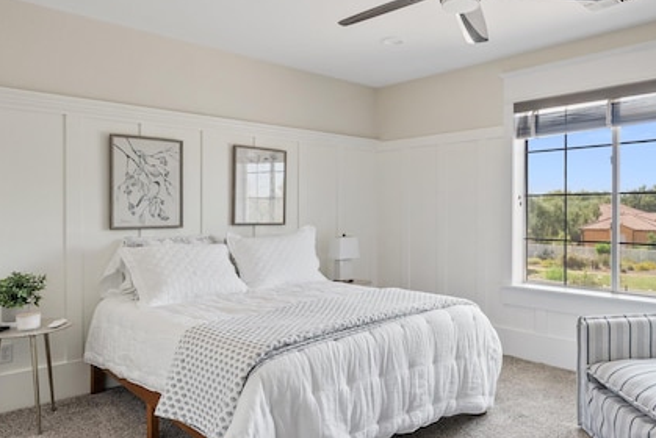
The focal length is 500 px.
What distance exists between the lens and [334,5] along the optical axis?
327 centimetres

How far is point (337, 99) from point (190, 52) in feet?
5.05

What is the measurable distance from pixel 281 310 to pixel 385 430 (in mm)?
851

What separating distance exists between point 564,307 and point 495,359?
114 cm

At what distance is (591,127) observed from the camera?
3.69 m

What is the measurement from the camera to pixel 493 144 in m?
4.30

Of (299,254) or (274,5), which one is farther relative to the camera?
(299,254)

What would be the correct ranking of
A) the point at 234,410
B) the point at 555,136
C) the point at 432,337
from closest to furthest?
the point at 234,410, the point at 432,337, the point at 555,136

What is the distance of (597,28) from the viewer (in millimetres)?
3472

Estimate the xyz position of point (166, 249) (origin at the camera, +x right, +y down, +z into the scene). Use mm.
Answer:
(-1075, 205, 3557)

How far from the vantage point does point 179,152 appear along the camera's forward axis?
4050 millimetres

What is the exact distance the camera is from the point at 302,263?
4.10m

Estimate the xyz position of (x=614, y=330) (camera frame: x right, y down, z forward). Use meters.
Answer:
(1.62, 0.63, 2.67)

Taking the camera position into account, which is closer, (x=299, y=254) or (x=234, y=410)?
(x=234, y=410)

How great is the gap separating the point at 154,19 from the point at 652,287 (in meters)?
4.07

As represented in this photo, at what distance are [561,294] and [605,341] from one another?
1208 mm

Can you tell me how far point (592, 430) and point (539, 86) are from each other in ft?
8.65

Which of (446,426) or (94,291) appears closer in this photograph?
(446,426)

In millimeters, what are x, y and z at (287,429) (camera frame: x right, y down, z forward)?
(-161, 878, 2139)

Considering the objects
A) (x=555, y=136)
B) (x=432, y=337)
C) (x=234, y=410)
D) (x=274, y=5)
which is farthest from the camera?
(x=555, y=136)

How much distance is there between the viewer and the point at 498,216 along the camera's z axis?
428cm

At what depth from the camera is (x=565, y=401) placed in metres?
3.19

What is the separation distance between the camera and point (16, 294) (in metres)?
3.15
